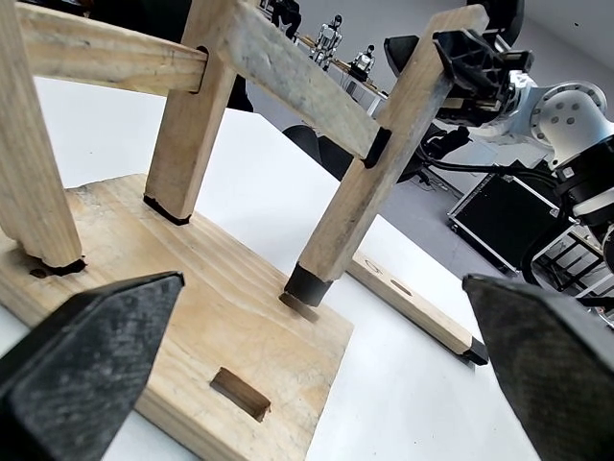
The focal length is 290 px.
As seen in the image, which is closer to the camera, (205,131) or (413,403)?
(205,131)

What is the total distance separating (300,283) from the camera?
0.753 feet

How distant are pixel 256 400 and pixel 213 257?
112mm

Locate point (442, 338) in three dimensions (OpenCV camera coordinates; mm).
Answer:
(154, 104, 352)

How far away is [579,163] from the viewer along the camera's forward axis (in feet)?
0.87

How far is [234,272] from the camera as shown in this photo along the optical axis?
231mm

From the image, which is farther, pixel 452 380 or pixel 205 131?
pixel 452 380

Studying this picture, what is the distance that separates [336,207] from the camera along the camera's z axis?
0.22 meters

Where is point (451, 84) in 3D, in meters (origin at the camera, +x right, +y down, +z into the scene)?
(0.098, -0.120, 0.209)

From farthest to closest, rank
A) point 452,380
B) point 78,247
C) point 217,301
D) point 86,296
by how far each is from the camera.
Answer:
point 452,380
point 217,301
point 78,247
point 86,296

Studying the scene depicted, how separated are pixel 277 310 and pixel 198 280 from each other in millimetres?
63

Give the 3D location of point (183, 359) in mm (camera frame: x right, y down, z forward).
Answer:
(-74, 61, 164)

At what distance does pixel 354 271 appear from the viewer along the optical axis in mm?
367

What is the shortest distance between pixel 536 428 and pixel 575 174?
30.6 cm

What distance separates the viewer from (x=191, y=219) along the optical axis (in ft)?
0.82

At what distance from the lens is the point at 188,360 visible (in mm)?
165

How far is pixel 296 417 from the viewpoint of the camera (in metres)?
0.17

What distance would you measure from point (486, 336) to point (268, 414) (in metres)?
0.13

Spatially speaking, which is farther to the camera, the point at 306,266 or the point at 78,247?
the point at 306,266

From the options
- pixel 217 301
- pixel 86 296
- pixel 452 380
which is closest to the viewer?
pixel 86 296

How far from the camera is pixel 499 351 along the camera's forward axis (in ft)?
0.24

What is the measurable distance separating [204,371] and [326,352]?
92mm

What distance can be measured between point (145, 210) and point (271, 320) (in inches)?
5.22
